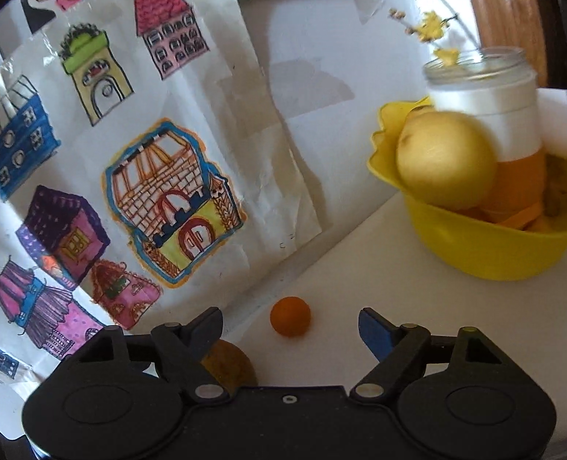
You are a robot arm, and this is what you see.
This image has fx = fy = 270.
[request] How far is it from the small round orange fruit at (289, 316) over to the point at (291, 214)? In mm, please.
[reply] It comes to 83 millimetres.
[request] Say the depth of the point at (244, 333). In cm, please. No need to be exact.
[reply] Roughly 24 centimetres.
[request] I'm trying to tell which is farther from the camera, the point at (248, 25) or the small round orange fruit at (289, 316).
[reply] The small round orange fruit at (289, 316) lies farther out.
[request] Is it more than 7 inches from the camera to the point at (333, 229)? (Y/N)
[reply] Y
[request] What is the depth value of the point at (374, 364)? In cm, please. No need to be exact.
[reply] Approximately 17 centimetres.
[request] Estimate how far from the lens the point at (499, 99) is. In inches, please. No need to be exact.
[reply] Close to 4 inches.
